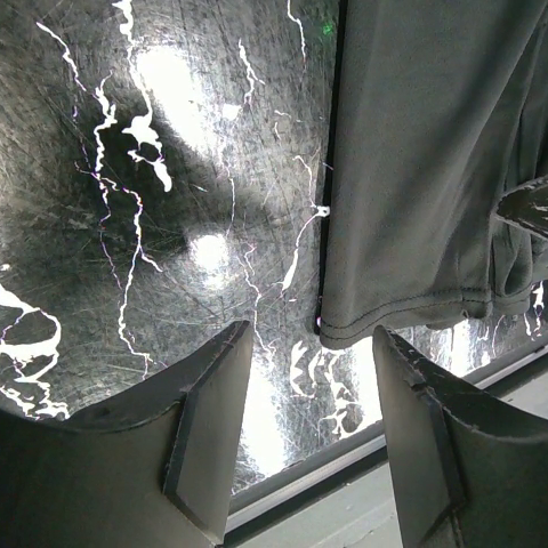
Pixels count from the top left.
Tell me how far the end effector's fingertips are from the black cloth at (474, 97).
approximately 14.0 cm
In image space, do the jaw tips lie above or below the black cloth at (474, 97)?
below
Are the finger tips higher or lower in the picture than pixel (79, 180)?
lower
